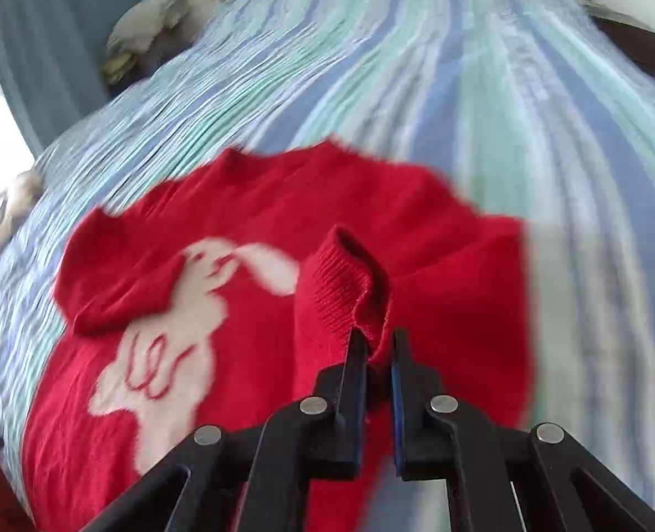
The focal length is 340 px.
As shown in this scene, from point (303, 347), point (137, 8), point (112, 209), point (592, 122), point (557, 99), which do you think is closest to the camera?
point (303, 347)

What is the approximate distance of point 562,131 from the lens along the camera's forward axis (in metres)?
0.240

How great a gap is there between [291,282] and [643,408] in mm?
223

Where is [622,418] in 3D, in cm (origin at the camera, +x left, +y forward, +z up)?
(-14.3, 11.0, -8.1)

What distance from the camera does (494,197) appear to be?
0.730 feet

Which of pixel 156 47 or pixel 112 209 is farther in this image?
pixel 156 47

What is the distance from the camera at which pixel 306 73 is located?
0.502 m

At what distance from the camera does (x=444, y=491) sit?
126mm

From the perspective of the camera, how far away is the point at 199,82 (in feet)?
2.272

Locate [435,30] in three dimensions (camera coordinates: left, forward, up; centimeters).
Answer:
(-21.2, 56.5, 49.6)

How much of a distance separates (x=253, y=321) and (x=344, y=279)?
0.294ft

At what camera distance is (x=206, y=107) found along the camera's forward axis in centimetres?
52.3

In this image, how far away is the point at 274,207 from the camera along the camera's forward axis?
0.274m

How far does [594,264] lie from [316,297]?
0.171 metres

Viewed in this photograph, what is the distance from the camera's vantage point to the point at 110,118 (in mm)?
789

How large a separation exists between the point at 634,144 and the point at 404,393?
318 millimetres

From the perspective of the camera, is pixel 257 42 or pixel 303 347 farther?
pixel 257 42

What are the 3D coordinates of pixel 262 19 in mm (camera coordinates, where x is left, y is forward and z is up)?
(295, 1074, 962)

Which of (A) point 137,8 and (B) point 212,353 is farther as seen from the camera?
(A) point 137,8

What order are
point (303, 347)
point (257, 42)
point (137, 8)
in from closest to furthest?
point (303, 347) < point (257, 42) < point (137, 8)

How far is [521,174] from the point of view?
0.227 meters

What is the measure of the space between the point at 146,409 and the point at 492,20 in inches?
35.86
